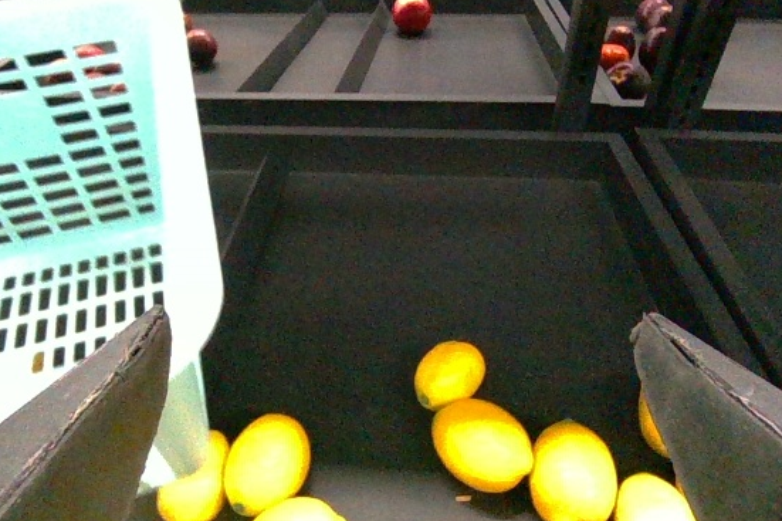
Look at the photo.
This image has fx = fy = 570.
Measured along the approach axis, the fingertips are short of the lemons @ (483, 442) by 22cm.
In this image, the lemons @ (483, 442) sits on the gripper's right.
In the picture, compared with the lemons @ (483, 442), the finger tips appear higher.
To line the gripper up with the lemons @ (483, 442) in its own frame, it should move 9cm right and 32cm down.
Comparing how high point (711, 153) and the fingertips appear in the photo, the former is higher.
